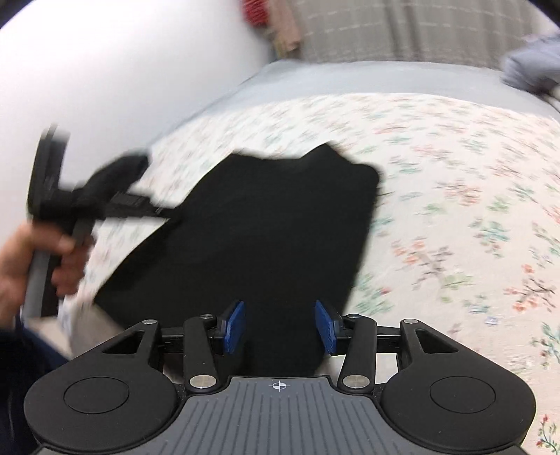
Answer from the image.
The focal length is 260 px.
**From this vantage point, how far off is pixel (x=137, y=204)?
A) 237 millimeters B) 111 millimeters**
A) 237 millimeters

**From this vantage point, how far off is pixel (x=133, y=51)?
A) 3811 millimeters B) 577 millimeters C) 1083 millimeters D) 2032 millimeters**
C) 1083 millimeters

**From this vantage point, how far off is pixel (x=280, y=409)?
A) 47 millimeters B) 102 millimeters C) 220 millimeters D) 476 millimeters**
A) 47 millimeters

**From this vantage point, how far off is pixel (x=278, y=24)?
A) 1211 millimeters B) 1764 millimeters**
B) 1764 millimeters

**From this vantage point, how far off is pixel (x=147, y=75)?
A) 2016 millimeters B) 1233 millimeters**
B) 1233 millimeters

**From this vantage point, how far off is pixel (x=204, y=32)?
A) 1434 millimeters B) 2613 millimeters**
A) 1434 millimeters

